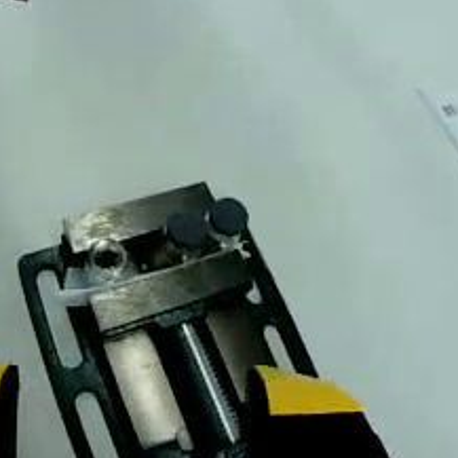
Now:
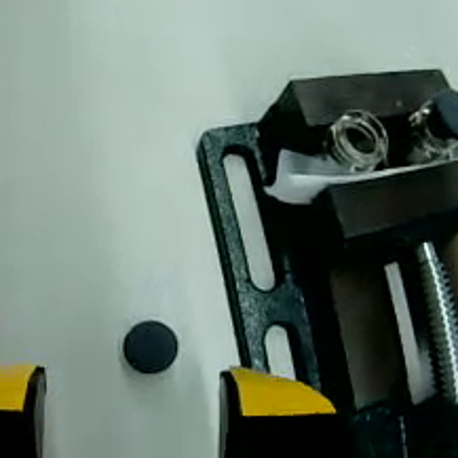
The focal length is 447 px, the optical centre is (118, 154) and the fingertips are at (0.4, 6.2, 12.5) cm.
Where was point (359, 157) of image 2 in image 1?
[109, 271]
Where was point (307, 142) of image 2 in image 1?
[79, 262]
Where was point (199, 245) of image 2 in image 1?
[30, 337]
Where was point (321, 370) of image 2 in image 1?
[118, 422]
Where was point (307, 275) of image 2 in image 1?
[98, 354]
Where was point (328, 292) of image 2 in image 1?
[109, 366]
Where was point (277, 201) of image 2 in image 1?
[68, 305]
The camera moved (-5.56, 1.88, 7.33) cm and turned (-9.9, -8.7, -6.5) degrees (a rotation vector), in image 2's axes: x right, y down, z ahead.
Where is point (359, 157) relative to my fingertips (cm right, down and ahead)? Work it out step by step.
Same point in image 1: (109, 271)
Lens distortion: too large to triangulate
Depth ≈ 13.1 cm
Right of the camera ≈ 7.9 cm
Down from the camera ≈ 0.1 cm
Offset = (right, down, depth) - fingertips = (7.9, 0.1, 13.1) - (0.4, 6.2, 12.5) = (7.5, -6.1, 0.6) cm
Between the fingers? no
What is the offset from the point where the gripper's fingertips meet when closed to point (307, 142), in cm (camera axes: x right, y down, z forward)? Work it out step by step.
Same point in image 1: (79, 262)
Lens distortion: too large to triangulate
Depth ≈ 14.6 cm
Right of the camera ≈ 6.6 cm
Down from the camera ≈ -0.4 cm
Offset = (right, down, depth) - fingertips = (6.6, -0.4, 14.6) - (0.4, 6.2, 12.5) = (6.2, -6.6, 2.1) cm
Between the fingers? no
